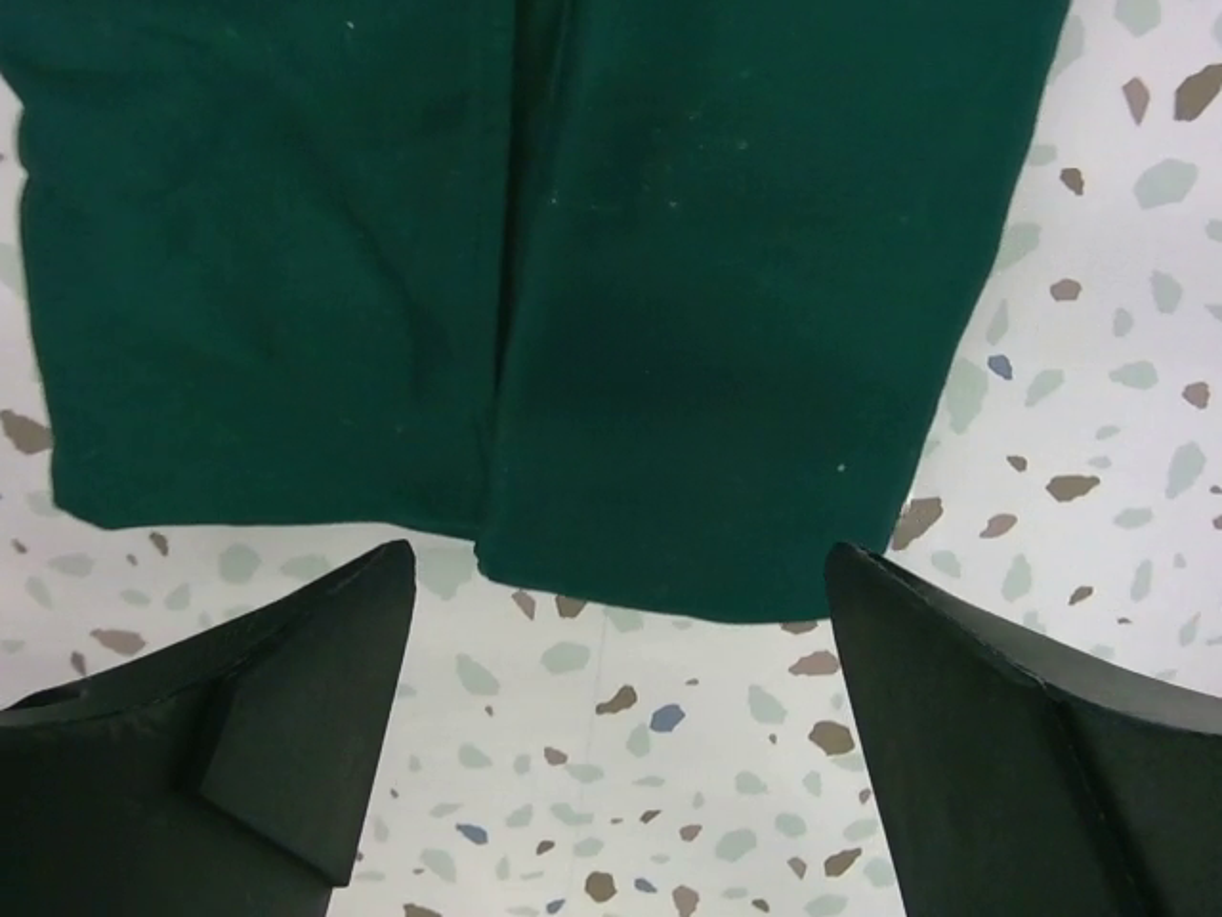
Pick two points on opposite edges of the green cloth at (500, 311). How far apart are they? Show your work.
Actual span ≈ 25.2 cm
Opposite edges: (31, 311), (970, 311)
Apparent span = 970 - 31 = 939 px
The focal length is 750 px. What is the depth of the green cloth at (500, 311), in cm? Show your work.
Distance from the camera = focal length · actual span / apparent span = 750 · 25.2 / 939 = 20.1 cm
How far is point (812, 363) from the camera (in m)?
0.201
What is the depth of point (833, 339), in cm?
19.9
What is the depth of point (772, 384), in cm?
20.4
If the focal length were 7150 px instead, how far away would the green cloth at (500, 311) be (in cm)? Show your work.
Distance from the camera = focal length · actual span / apparent span = 7150 · 25.2 / 939 = 191.9 cm
